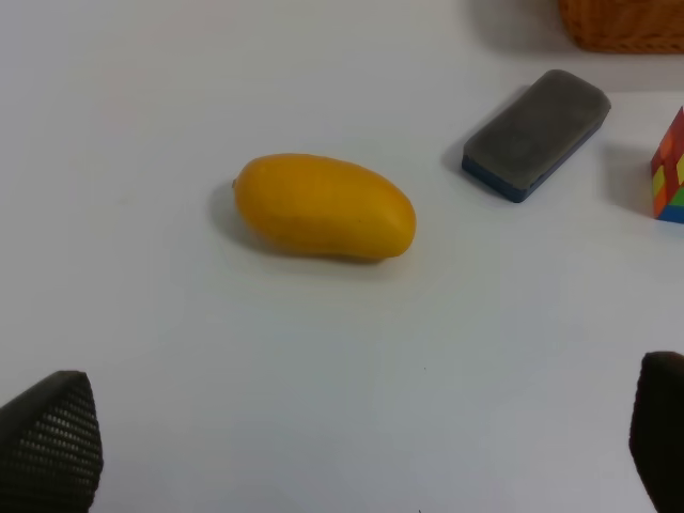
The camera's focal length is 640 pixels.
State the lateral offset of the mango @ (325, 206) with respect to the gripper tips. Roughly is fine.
left by 1 cm
